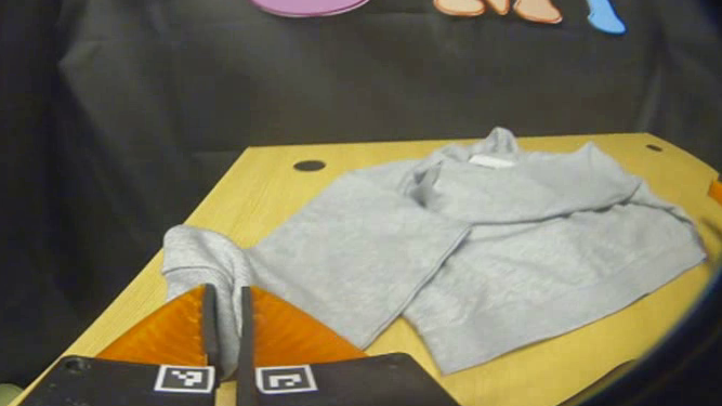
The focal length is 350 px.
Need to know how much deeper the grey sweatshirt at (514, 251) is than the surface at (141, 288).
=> Approximately 54 millimetres
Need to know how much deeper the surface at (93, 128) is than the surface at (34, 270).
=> Approximately 130 millimetres
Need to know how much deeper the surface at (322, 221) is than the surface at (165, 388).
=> Approximately 329 millimetres
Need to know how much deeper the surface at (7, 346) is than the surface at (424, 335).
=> Approximately 77 millimetres
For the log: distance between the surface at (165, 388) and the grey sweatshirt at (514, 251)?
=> Approximately 319 millimetres
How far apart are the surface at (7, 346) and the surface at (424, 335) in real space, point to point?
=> Approximately 649 millimetres
